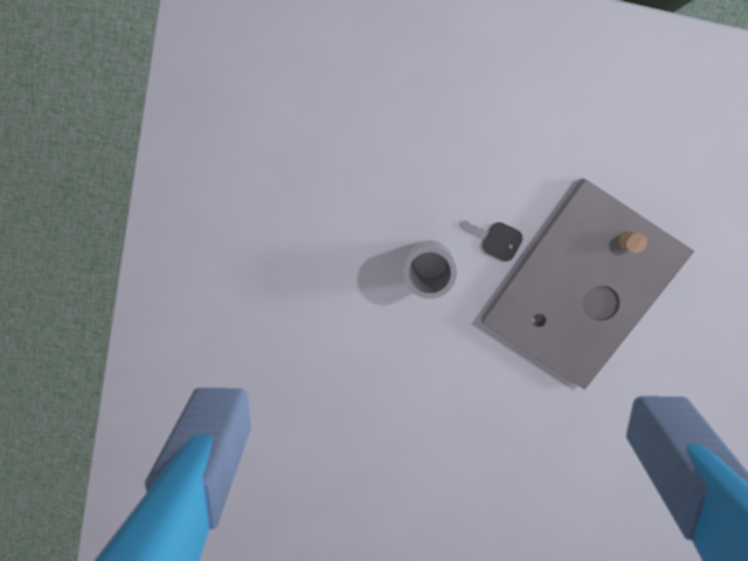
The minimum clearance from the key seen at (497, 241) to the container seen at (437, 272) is 1.9 cm.
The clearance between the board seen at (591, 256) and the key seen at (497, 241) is 0.7 cm.
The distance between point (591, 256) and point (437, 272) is 11.0 cm.
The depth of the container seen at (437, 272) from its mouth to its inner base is 4.8 cm.
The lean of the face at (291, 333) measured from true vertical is 90 deg.
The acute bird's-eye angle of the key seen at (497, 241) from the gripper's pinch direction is 24 deg.
